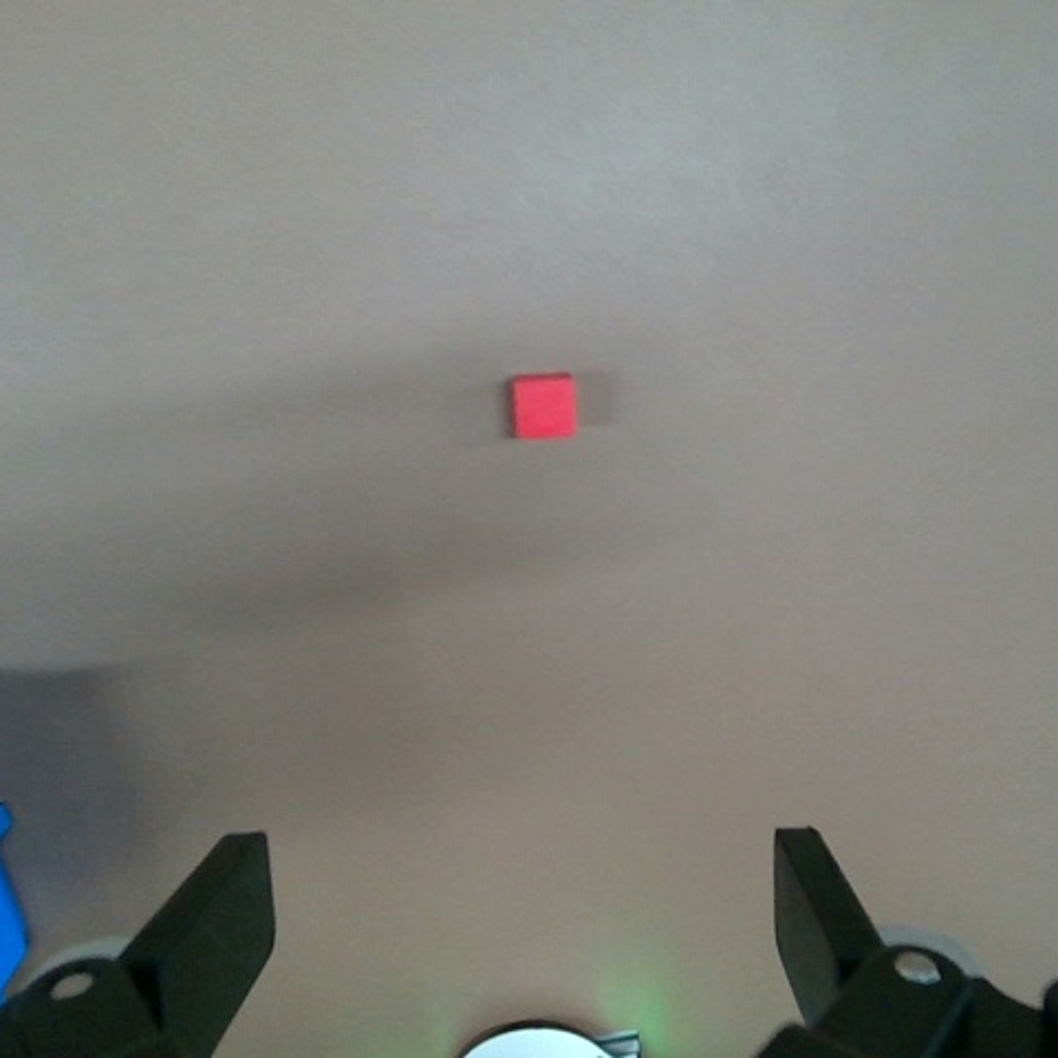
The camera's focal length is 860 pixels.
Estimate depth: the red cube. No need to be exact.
52 cm
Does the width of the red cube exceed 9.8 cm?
no
